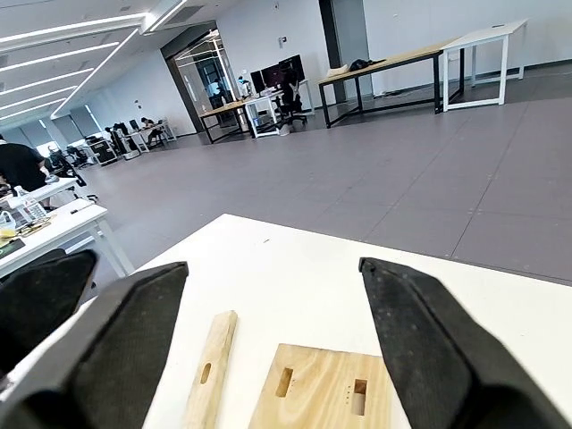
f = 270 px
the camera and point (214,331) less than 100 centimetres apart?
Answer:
Yep
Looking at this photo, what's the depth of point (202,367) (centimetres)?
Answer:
34.5 centimetres
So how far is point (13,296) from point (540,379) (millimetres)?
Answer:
389 millimetres
